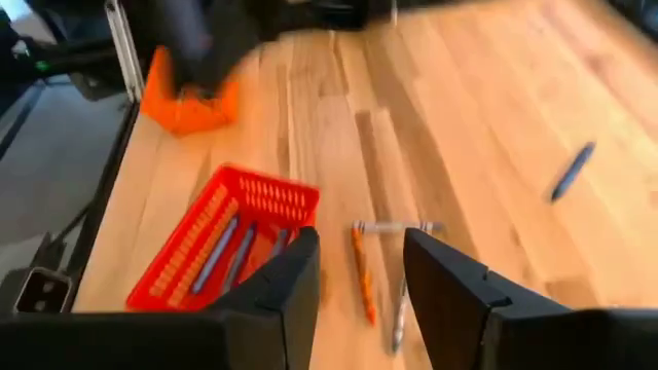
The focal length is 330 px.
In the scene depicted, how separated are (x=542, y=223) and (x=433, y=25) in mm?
363

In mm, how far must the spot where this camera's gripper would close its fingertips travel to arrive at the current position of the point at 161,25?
147

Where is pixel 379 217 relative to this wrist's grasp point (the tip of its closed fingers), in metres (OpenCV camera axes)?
(0.036, 0.015, 0.239)

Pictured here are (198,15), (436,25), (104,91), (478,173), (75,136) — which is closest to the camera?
(198,15)

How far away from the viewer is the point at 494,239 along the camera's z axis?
12.52 inches

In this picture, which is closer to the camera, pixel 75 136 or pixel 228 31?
pixel 228 31

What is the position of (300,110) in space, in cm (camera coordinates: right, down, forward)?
(-4.8, -10.2, 45.7)

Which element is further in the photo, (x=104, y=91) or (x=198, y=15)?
(x=104, y=91)

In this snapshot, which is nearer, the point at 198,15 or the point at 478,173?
the point at 198,15

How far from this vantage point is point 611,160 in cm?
35.0

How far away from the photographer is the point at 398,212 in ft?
1.144

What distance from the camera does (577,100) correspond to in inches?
15.89

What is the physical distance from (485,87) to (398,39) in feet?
0.539

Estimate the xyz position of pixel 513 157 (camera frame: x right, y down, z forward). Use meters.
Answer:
(0.198, -0.031, 0.369)

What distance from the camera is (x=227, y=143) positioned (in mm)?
438

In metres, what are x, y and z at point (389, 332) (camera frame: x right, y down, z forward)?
(0.046, 0.126, 0.283)

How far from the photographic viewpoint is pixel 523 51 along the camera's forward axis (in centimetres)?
46.6

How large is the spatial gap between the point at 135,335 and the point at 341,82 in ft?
1.554

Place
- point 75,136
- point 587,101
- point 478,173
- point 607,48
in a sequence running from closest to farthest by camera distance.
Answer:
point 478,173, point 587,101, point 607,48, point 75,136

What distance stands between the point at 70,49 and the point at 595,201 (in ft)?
2.701

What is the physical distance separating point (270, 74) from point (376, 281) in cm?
35.5

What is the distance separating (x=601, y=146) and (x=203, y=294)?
1.470 feet

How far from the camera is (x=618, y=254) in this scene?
29.5 cm

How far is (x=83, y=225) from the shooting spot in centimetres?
38.7

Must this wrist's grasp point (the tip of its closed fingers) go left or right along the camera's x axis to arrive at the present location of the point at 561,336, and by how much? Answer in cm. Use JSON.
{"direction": "right", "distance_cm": 1.9}

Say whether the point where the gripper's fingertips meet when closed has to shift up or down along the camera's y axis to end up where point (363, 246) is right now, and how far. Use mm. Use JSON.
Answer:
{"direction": "down", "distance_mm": 42}

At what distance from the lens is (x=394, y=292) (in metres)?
0.302
